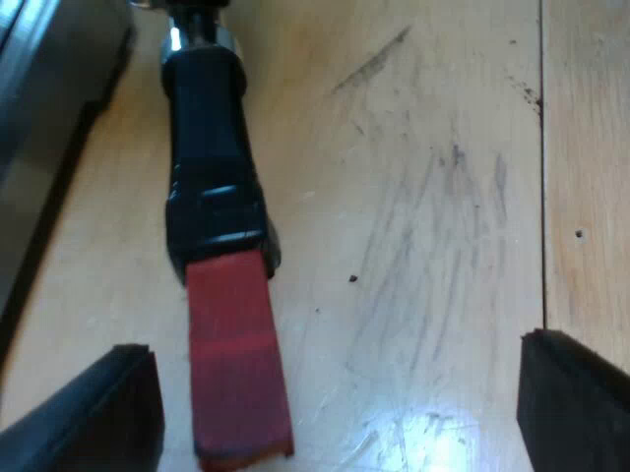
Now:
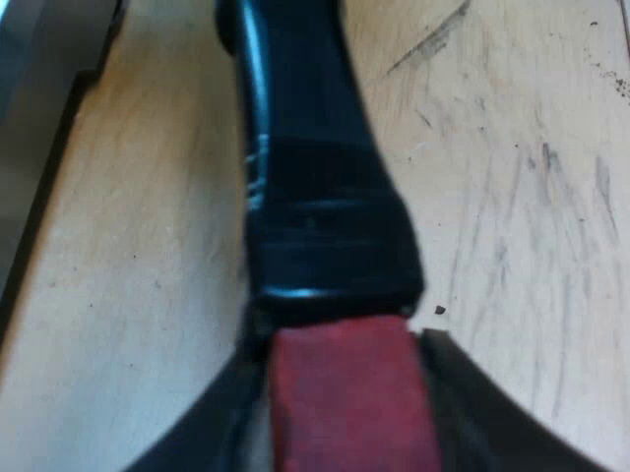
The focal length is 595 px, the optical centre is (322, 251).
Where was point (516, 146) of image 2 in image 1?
[431, 148]
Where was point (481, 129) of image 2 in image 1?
[404, 135]
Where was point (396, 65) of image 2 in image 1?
[340, 85]
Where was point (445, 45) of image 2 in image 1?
[383, 67]
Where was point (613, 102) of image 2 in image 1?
[519, 108]
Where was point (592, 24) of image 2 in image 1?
[511, 42]
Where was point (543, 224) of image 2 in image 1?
[445, 211]
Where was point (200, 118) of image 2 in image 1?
hidden
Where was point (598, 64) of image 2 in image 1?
[512, 77]
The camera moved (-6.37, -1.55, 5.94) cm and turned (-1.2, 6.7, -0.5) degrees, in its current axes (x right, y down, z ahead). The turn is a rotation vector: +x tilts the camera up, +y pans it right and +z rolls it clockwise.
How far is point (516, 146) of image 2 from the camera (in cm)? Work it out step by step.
Same point in image 1: (431, 148)
Lens distortion: small
Without the rotation = (431, 148) rotated by (1.2, -6.7, 0.5) degrees = (361, 137)
Disparity in x = 361 − 516 = -155 px
Pixels from centre = 361 − 322 = 39 px
Depth = (focal length × move right − pixels from centre × move ahead) / disparity = (595 × (-6.37) − 39 × 5.94) / (-155) = (-3790.15 − 231.66) / (-155) = -4021.81 / (-155) = 25.9 cm
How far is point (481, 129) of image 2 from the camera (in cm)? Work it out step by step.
Same point in image 1: (404, 135)
Lens distortion: small
Without the rotation = (404, 135) rotated by (1.2, -6.7, 0.5) degrees = (335, 124)
Disparity in x = 335 − 481 = -146 px
Pixels from centre = 335 − 322 = 13 px
Depth = (focal length × move right − pixels from centre × move ahead) / disparity = (595 × (-6.37) − 13 × 5.94) / (-146) = (-3790.15 − 77.22) / (-146) = -3867.37 / (-146) = 26.5 cm
